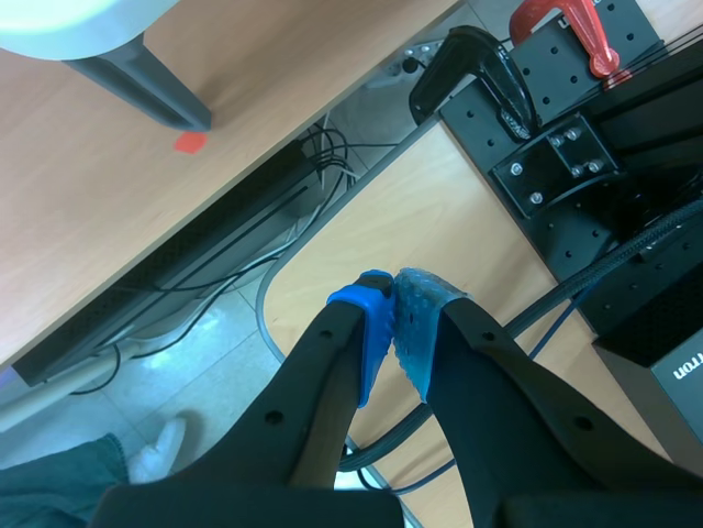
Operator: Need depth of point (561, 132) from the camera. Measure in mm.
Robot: 343 mm from the camera.
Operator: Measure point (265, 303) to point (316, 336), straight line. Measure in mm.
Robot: They're about 303 mm apart.
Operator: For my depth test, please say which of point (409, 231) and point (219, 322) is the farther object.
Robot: I think point (219, 322).
